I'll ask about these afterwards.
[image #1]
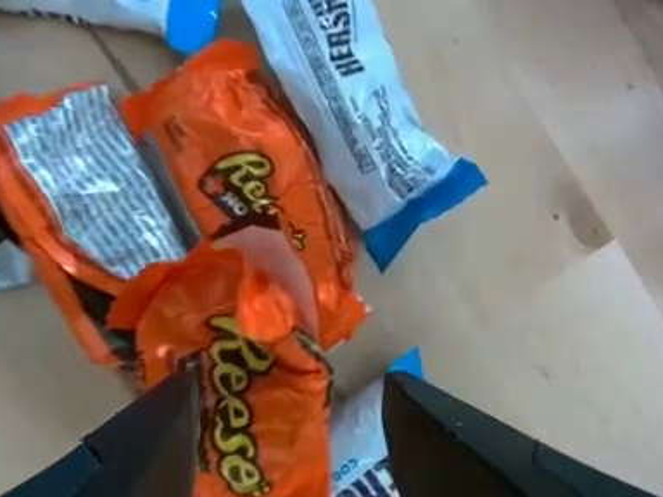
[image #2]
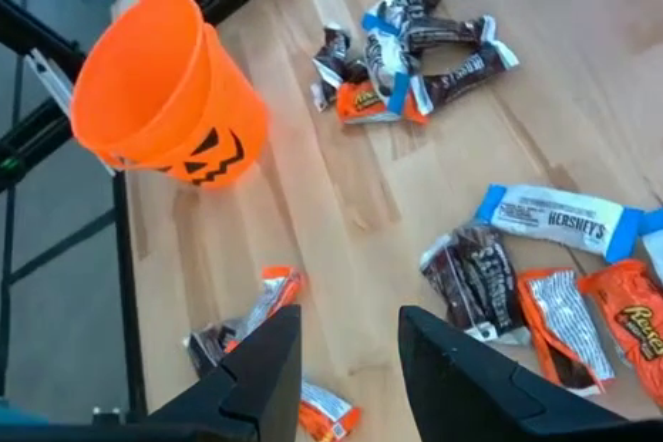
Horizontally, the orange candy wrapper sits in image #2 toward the right.
